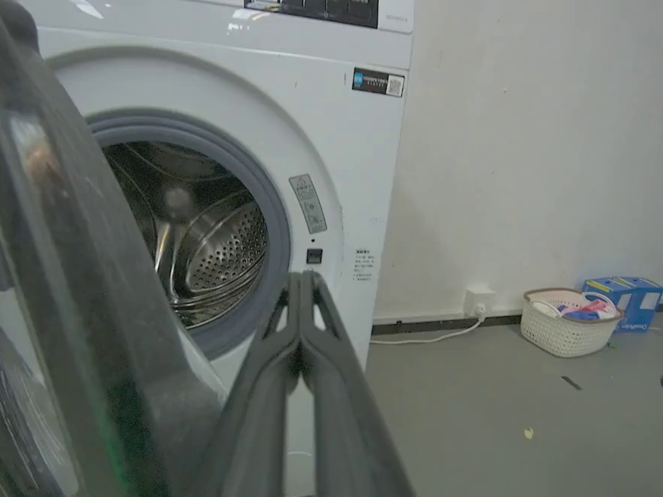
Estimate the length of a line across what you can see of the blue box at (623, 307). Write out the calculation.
True size ≈ 20.9 cm
Edges: (623, 277), (623, 331)
Size in the image = 331 - 277 = 54 px
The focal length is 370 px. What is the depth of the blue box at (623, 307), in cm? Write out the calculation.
Depth = focal length · true size / size in the image = 370 · 20.9 / 54 = 143.2 cm
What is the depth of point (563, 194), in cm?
122.2
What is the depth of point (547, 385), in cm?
106.1
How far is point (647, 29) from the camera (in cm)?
105.4
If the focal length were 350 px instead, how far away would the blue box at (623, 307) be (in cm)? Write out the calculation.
Depth = focal length · true size / size in the image = 350 · 20.9 / 54 = 135.5 cm
